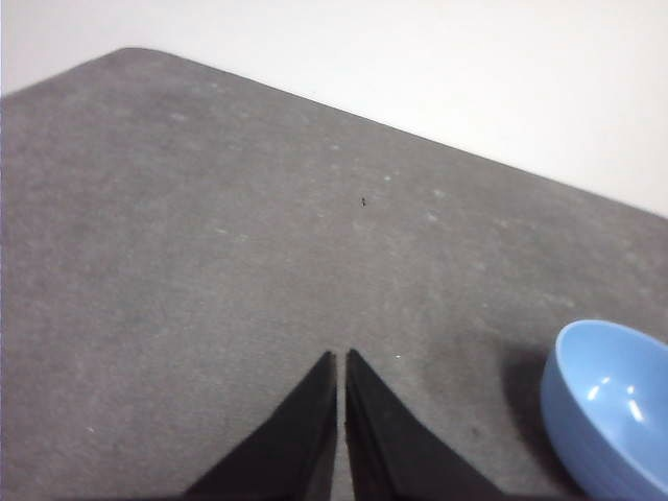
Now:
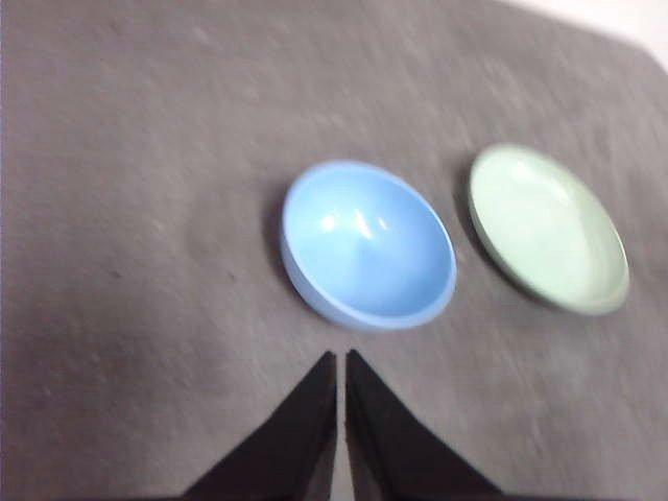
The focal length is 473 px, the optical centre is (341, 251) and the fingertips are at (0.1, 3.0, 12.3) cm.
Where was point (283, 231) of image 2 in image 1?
[553, 373]
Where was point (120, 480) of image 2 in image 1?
out of view
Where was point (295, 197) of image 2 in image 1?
[561, 338]
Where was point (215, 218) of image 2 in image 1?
[454, 364]
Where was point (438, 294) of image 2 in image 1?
out of view
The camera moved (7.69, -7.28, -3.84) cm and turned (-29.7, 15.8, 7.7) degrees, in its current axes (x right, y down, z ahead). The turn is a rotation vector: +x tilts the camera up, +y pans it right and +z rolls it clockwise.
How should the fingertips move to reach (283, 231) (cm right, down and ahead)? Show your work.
Same point in image 1: (553, 373)
Lens distortion: small
Without the rotation = (553, 373) rotated by (29.7, -15.8, -7.7) degrees = (407, 102)
Shift in y = 102 − 231 = -129 px
Pixels from centre = 102 − 251 = -149 px
Depth = (focal length × move down − pixels from centre × move ahead) / shift = (473 × (-7.28) − (-149) × (-3.84)) / (-129) = (-3443.44 − 572.16) / (-129) = -4015.6 / (-129) = 31.1 cm
Right of the camera = (x − centre x) × depth / focal length = (283 − 341) × 31.1 / 473 = -3.8 cm
Down from the camera = (y − centre y) × depth / focal length = (231 − 251) × 31.1 / 473 = -1.3 cm
Offset = (right, down, depth) − fingertips = (-3.8, -1.3, 31.1) − (0.1, 3.0, 12.3) = (-3.9, -4.3, 18.8) cm
Between the fingers? no
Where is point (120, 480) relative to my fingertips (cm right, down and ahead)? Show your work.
Same point in image 1: out of view, so can't triangulate
Depth by eye ≈ 25.0 cm
Right of the camera = (x − centre x) × depth / focal length = (120 − 341) × 25.0 / 473 = -11.7 cm
Down from the camera = (y − centre y) × depth / focal length = (480 − 251) × 25.0 / 473 = 12.1 cm
Offset = (right, down, depth) − fingertips = (-11.7, 12.1, 25.0) − (0.1, 3.0, 12.3) = (-11.8, 9.1, 12.7) cm
Between the fingers? no
